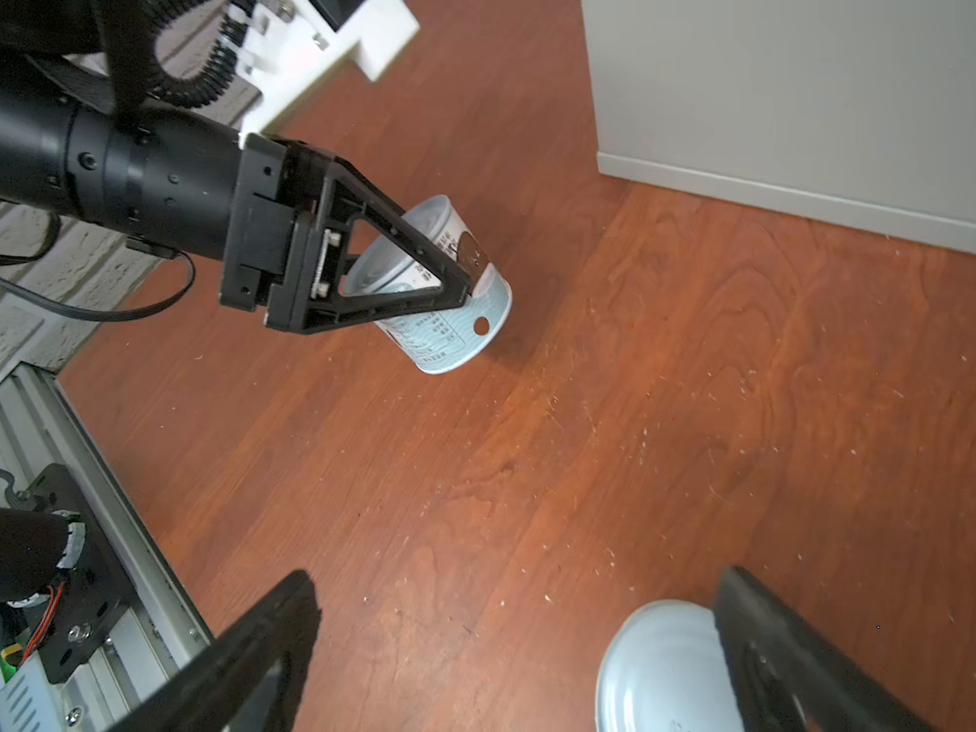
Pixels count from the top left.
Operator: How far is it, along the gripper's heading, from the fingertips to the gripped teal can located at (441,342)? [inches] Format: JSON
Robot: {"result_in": 5.6}
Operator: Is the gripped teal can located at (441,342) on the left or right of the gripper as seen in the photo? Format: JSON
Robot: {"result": "left"}
